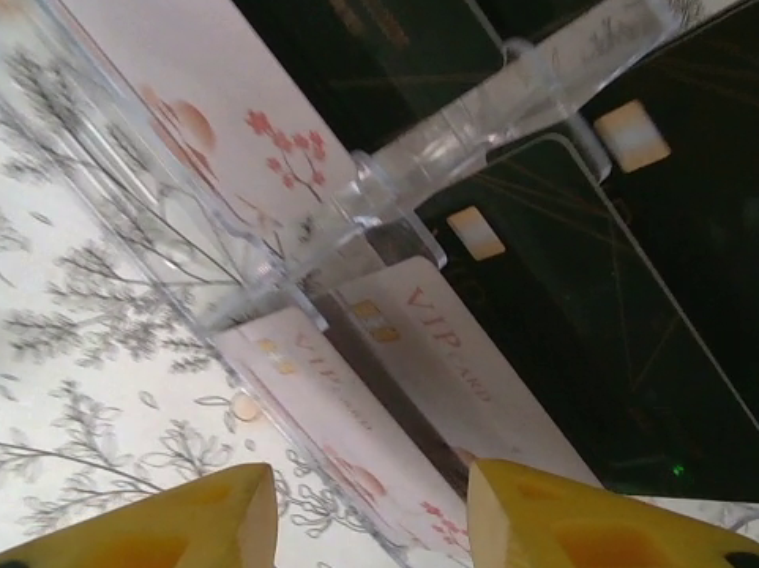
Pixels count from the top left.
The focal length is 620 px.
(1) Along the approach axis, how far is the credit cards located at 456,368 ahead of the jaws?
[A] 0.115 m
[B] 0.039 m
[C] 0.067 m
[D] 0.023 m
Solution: B
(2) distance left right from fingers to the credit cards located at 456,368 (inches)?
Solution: Right by 0.7 in.
